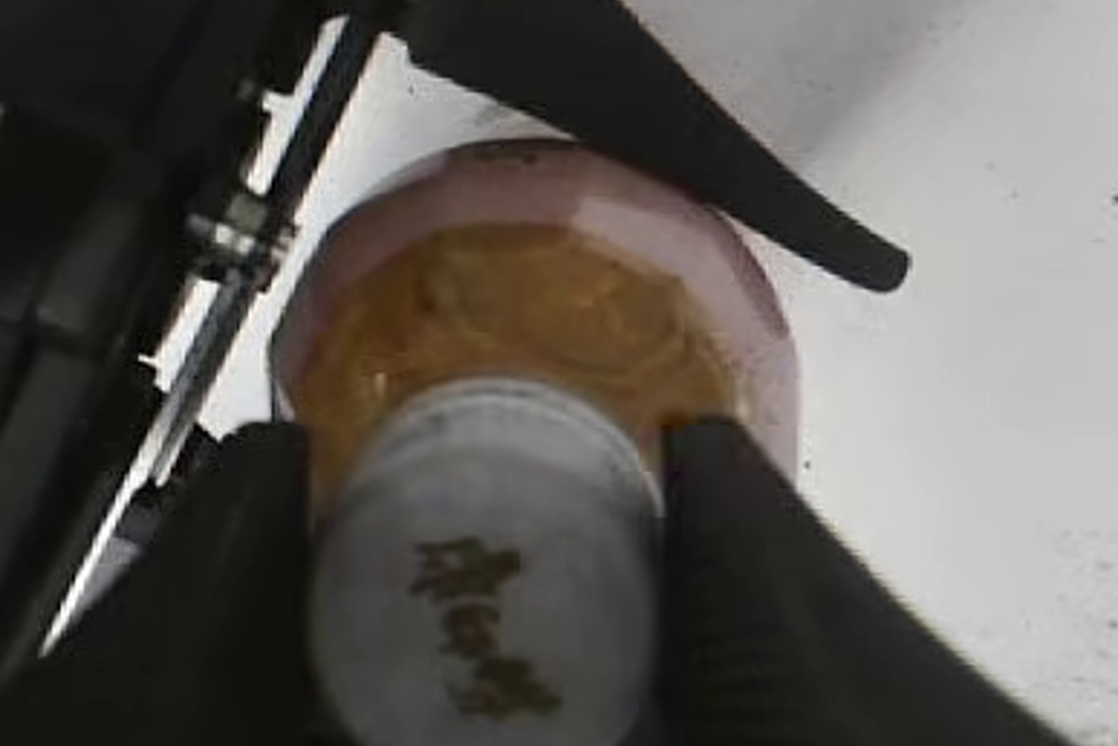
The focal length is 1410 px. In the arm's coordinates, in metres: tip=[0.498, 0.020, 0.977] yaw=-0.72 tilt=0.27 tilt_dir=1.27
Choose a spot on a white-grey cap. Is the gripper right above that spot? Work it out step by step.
White-grey cap: pixel (486, 591)
Going straight down, the gripper lands at: (493, 530)
Gap right in the picture ≈ 0.001 m
Gap up in the picture ≈ 0.001 m
Picture right, in the arm's axes = (cos(yaw), sin(yaw)) = (cos(-0.72), sin(-0.72)) = (0.752, -0.659)
Picture up, in the arm's axes = (-sin(yaw), cos(yaw)) = (0.659, 0.752)
Move = gap right * picture right + gap up * picture up = 0.001 * (0.752, -0.659) + 0.001 * (0.659, 0.752) = (0.001, 0.000) m
Target = tip + move = (0.498, 0.020) + (0.001, 0.000) = (0.499, 0.020) m
Distance to move = sqrt(0.001^2 + 0.000^2) = 0.001 m
Lined up (within 0.02 m)? 0.001 < 0.02, so yes
